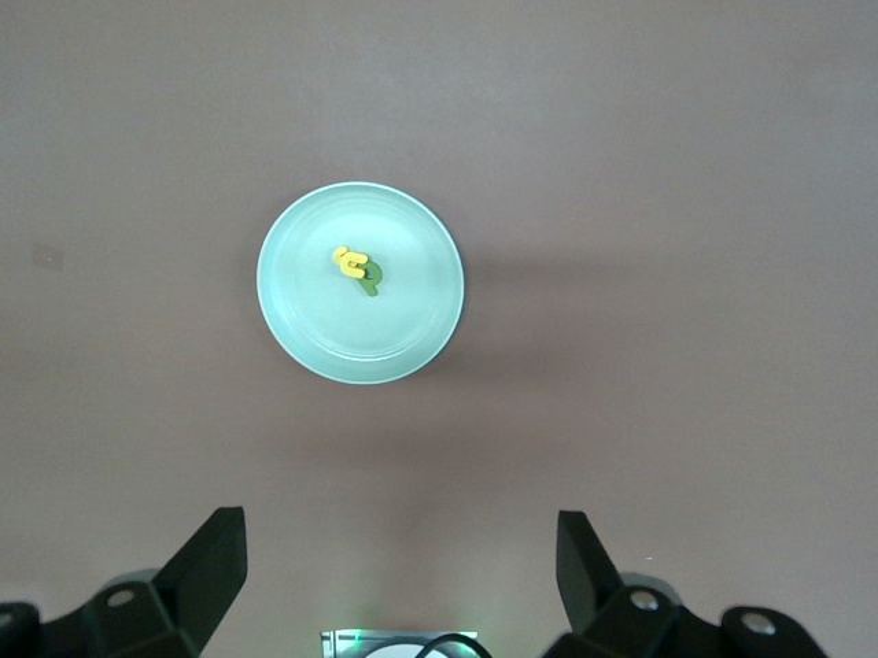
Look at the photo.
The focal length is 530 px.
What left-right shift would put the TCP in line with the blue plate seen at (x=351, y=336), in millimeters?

It comes to 78 millimeters to the left.

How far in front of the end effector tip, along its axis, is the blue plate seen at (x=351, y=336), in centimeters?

38.6 centimeters.

